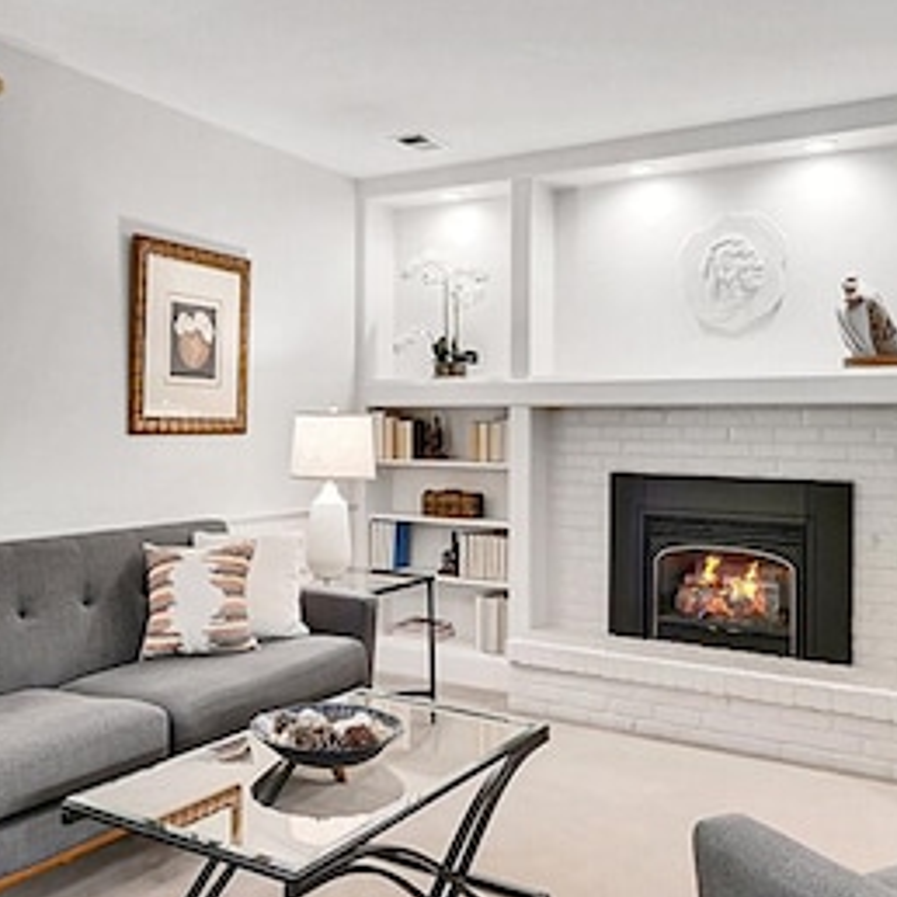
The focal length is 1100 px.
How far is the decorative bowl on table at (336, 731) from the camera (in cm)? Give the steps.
Edge pixels: (252, 731), (402, 731)
Physical size ≈ 35.1 cm
Size in the image = 402 - 252 = 150 px
Depth = focal length × physical size / size in the image = 1100 × 35.1 / 150 = 257.4 cm
